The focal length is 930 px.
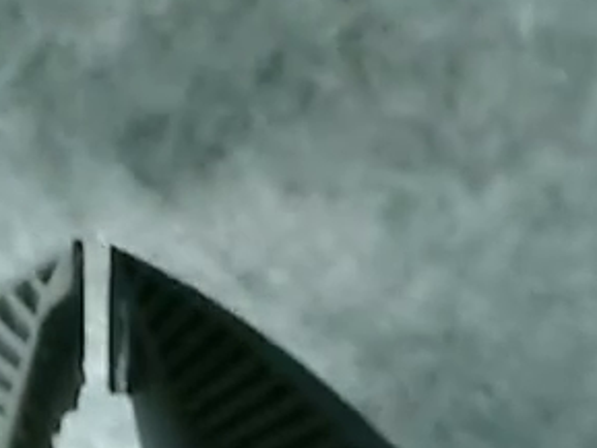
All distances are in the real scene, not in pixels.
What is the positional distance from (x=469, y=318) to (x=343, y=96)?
38 mm

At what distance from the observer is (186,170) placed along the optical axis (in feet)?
0.424

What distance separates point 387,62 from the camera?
0.408 ft

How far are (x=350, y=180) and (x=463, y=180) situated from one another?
1.5 centimetres

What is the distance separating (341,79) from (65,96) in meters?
0.038

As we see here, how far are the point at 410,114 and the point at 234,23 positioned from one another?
0.088 ft

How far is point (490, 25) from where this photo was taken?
0.403ft

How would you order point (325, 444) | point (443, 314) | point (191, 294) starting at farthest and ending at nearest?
point (443, 314) → point (191, 294) → point (325, 444)

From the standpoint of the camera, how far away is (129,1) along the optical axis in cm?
12.0

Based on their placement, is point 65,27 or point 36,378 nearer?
point 36,378

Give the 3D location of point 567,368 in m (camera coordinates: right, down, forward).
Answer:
(0.038, 0.021, 0.142)

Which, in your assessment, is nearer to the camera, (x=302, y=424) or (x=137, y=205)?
(x=302, y=424)

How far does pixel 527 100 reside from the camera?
127mm

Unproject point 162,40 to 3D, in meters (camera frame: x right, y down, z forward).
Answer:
(-0.018, -0.025, 0.122)

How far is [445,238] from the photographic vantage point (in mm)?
134

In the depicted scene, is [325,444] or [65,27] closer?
[325,444]

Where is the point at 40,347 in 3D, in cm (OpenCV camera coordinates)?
(-2.9, 1.4, 10.3)

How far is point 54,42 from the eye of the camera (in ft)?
0.400

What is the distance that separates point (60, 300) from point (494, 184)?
0.199ft

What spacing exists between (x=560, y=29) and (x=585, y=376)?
0.168ft

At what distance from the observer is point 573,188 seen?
0.432ft

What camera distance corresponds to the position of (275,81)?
0.410ft

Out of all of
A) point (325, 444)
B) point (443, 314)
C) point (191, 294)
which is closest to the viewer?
point (325, 444)
